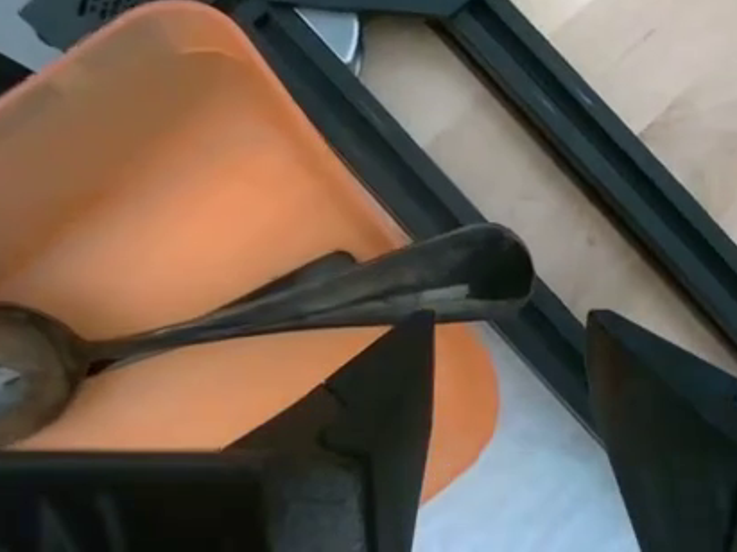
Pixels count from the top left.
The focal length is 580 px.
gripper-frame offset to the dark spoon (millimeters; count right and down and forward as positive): (-140, +36, +48)
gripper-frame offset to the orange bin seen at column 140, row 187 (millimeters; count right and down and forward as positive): (-113, -3, +87)
